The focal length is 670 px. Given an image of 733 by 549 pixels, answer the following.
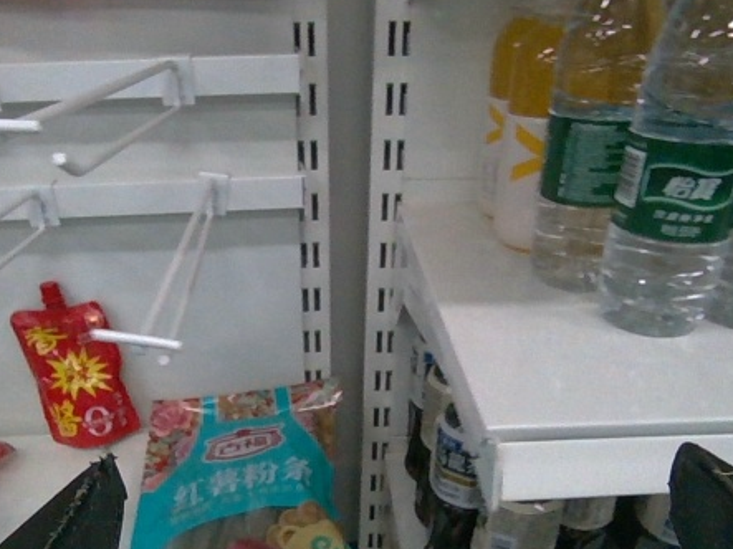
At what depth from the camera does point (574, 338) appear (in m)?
0.403

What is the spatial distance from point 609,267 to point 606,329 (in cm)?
3.9

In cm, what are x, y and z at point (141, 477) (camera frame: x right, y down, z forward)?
(-22.2, 20.0, 62.8)

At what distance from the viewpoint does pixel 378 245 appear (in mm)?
656

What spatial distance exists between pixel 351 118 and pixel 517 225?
19.9cm

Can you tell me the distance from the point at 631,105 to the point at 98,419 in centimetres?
55.3

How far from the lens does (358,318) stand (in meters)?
0.718

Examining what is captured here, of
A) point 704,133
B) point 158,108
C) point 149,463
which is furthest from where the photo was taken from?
point 149,463

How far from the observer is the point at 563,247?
1.494ft

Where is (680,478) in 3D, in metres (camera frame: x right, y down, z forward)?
(0.047, 0.031, 0.099)

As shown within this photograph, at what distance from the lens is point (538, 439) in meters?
0.324

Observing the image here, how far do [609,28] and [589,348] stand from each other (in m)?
0.185

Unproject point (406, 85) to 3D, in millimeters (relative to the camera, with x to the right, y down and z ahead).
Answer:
(33, -163, 595)

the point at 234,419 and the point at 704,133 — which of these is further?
the point at 234,419

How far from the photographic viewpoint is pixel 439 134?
0.616 m

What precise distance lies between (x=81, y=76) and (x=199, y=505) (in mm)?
364

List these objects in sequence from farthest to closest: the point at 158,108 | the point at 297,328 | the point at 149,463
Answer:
the point at 297,328
the point at 149,463
the point at 158,108

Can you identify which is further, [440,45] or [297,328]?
[297,328]

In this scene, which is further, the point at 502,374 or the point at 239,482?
the point at 239,482

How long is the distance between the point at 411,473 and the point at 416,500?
48mm

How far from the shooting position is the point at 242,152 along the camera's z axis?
23.45 inches

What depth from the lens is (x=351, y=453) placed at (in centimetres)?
78.4

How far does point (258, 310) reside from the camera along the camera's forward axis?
67.0 cm
